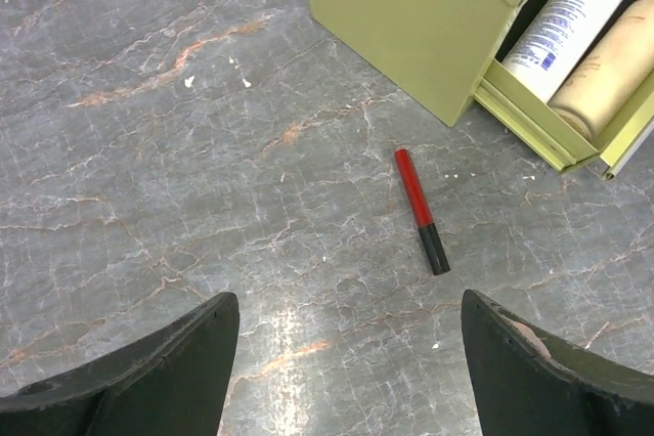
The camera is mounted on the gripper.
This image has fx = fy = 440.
- Seen through the back of a slide of this image, which side holds the white bottle at x=563, y=43, left or right?
- left
- Sweeping right in the camera image, does the gripper travel toward or away from the white bottle at x=563, y=43?
- toward
